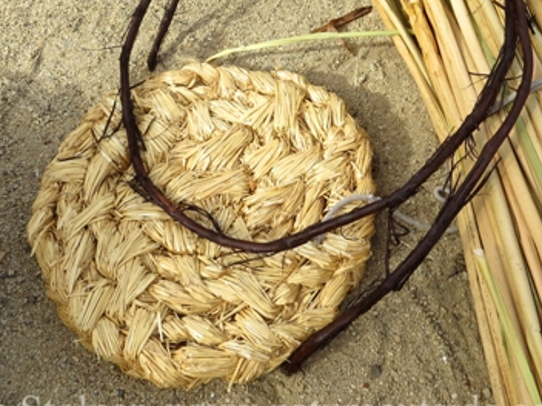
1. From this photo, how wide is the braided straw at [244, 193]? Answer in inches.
Just about 14.4 in.
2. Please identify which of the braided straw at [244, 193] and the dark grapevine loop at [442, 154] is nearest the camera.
The nearer one is the dark grapevine loop.
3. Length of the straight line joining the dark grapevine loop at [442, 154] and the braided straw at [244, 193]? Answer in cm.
About 31.1 cm.
